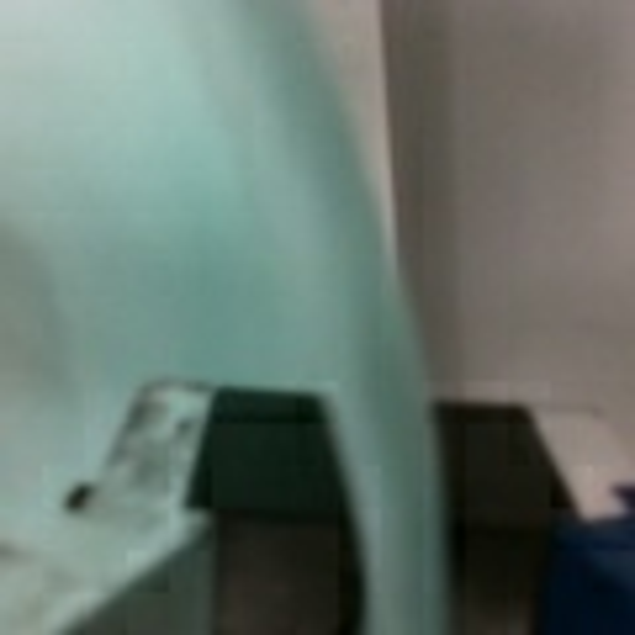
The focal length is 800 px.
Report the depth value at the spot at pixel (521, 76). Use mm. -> Its depth is about 118 mm.
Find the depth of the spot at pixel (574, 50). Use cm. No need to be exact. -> Roughly 12 cm.
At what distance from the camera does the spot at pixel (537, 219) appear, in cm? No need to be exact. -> 12 cm.
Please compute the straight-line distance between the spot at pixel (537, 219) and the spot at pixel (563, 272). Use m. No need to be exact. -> The distance is about 0.01 m.
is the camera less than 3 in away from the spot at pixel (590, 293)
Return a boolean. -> False
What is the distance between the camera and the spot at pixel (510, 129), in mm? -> I'd say 120 mm.
